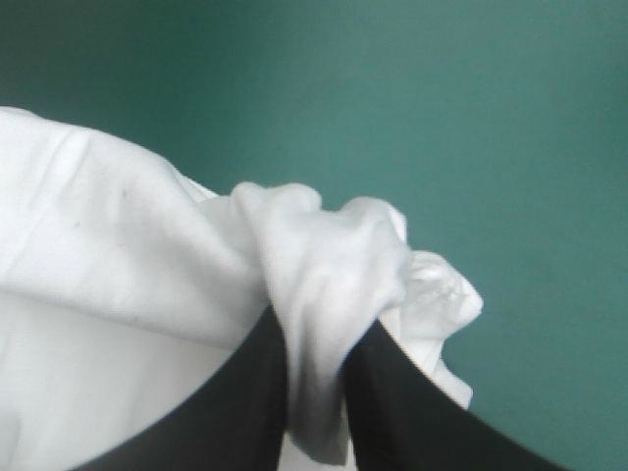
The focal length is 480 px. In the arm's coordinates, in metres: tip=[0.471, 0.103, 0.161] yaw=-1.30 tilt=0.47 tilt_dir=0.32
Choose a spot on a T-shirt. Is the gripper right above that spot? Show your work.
T-shirt: at (324, 276)
Going straight down, the gripper lands at: (318, 340)
Offset right in the image ≈ 0.001 m
Offset up in the image ≈ 0.016 m
Image right, in the arm's axes = (cos(yaw), sin(yaw)) = (cos(-1.30), sin(-1.30)) = (0.267, -0.964)
Image up, in the arm's axes = (-sin(yaw), cos(yaw)) = (0.964, 0.267)
Move = offset right * image right + offset up * image up = 0.001 * (0.267, -0.964) + 0.016 * (0.964, 0.267) = (0.016, 0.003) m
New position = tip + move = (0.471, 0.103) + (0.016, 0.003) = (0.487, 0.106) m
Distance to move = sqrt(0.016^2 + 0.003^2) = 0.016 m
Lined up (within 0.02 m)? 0.016 < 0.02, so yes
